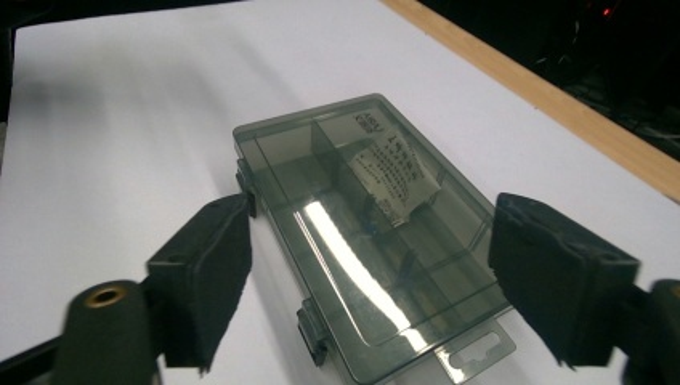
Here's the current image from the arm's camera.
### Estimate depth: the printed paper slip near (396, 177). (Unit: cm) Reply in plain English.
The printed paper slip near (396, 177) sits about 27.9 cm away.

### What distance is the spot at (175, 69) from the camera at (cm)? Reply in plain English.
39.7 cm, roughly.

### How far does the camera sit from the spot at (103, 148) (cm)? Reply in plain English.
The spot at (103, 148) sits about 30.5 cm away.

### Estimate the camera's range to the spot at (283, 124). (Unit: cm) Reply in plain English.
Approximately 28.0 cm.

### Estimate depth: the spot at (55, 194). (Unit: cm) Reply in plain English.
26.7 cm or so.

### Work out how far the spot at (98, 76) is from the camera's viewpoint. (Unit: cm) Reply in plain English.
About 37.8 cm from the camera.

